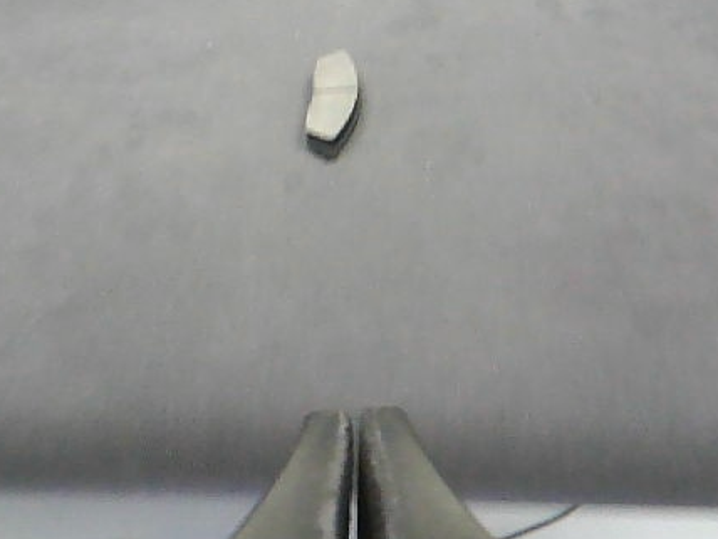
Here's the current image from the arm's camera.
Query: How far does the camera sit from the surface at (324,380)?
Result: I'd estimate 17.7in.
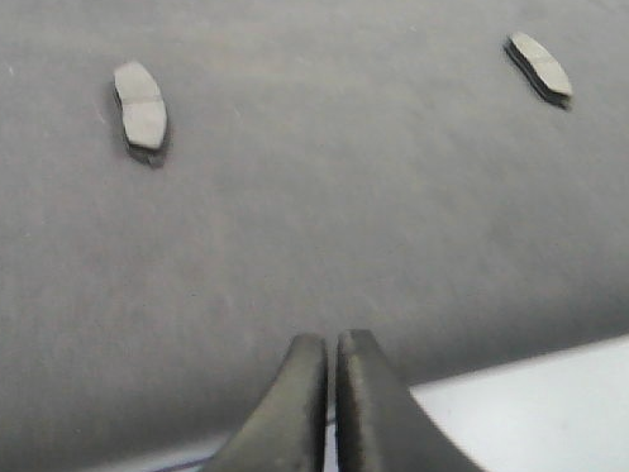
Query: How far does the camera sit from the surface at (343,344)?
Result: I'd estimate 4.3in.
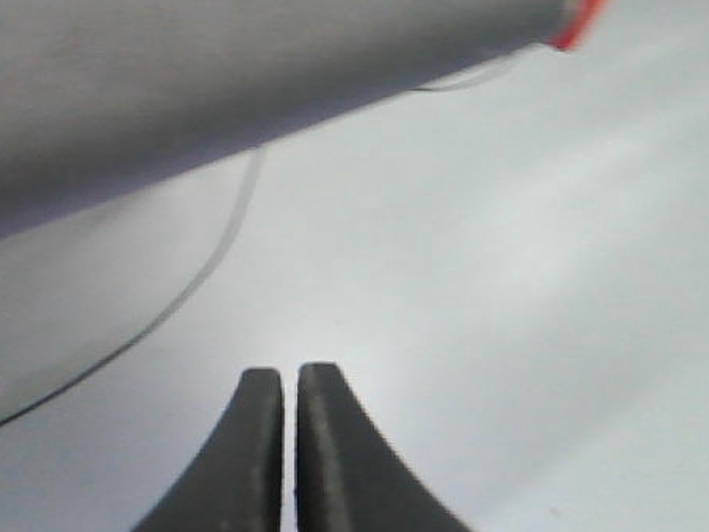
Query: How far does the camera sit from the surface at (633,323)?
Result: I'd estimate 57.9in.
